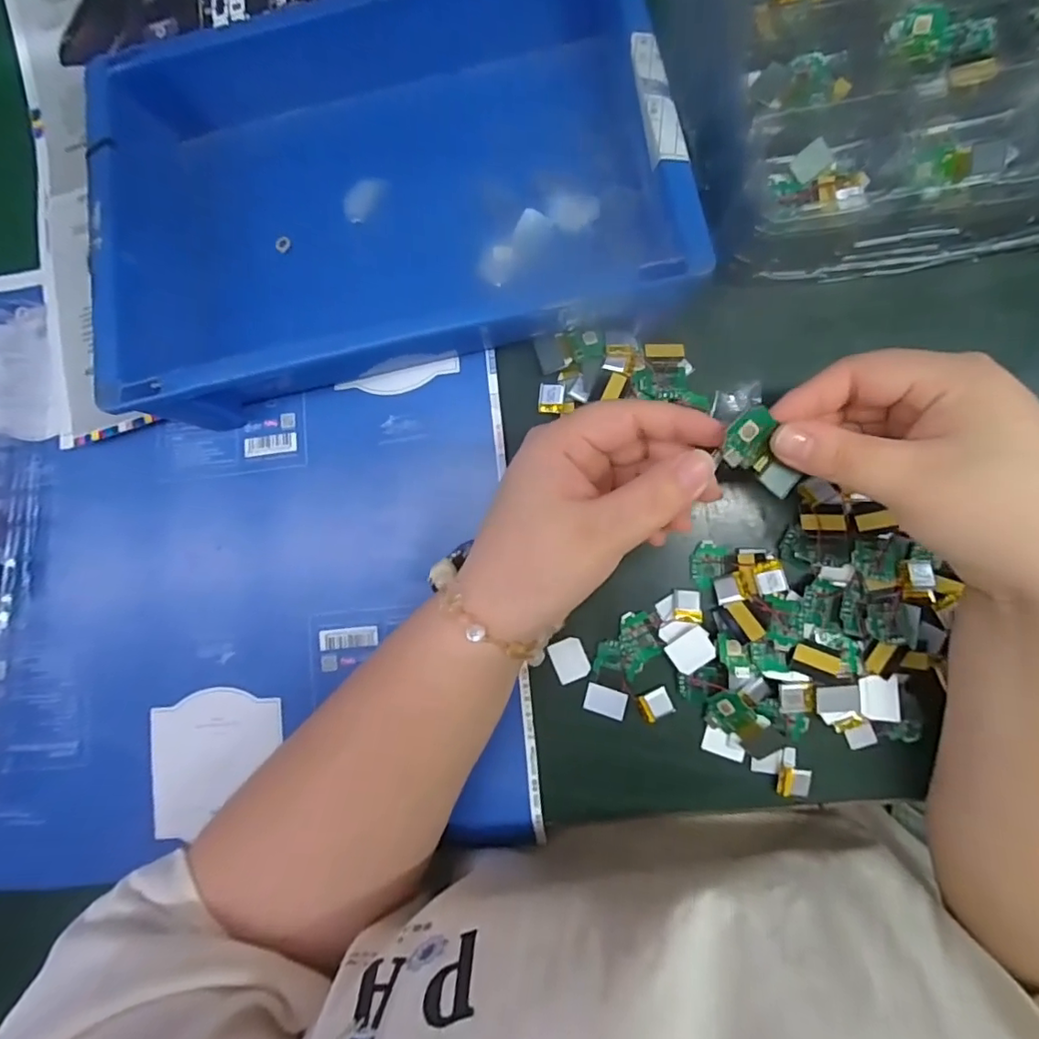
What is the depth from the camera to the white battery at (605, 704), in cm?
29.6
